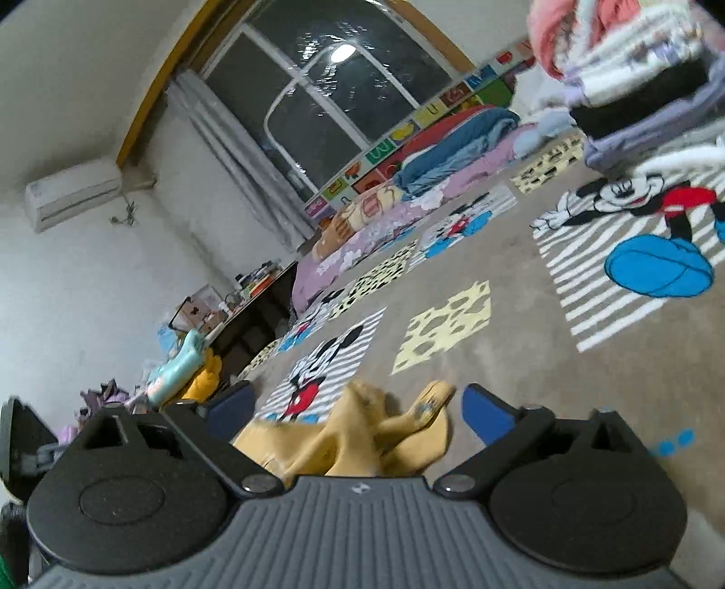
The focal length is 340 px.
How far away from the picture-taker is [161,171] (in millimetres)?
2170

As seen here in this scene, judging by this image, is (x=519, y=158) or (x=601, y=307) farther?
(x=519, y=158)

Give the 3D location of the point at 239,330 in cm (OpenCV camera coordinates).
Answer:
(-85.3, 16.3, 231.5)

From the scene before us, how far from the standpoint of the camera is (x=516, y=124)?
1016mm

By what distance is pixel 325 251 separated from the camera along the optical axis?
5.343ft

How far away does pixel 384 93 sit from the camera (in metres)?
1.53

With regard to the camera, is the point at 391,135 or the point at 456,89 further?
the point at 391,135

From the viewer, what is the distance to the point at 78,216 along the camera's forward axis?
67.38 inches

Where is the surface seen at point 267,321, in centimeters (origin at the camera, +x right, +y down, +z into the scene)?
(-68.9, 10.3, 248.1)

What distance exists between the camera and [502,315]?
0.33 m

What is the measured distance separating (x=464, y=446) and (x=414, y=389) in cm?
11.9

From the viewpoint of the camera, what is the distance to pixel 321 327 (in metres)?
0.92

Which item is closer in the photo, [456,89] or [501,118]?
[501,118]

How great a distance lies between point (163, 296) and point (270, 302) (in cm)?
77.6

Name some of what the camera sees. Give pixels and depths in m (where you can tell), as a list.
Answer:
- blanket (543, 385): 0.214 m
- window (345, 91)

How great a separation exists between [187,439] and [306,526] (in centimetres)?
4.0

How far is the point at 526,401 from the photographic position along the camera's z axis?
0.22m

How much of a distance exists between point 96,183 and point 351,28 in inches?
80.31
